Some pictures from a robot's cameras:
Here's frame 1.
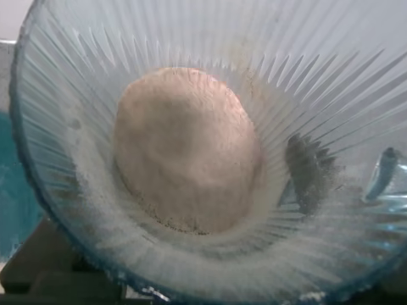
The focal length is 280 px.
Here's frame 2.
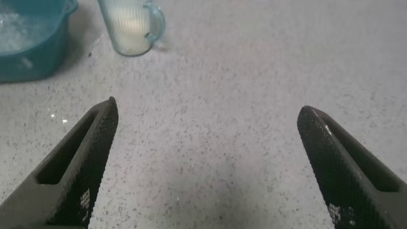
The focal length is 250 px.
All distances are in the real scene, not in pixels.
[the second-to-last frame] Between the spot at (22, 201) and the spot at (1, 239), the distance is 3.7 cm.
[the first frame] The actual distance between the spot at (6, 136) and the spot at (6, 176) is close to 5.9 cm.
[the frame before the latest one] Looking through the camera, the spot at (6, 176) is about 25.3 cm away.
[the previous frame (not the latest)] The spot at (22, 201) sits 25.4 cm from the camera.
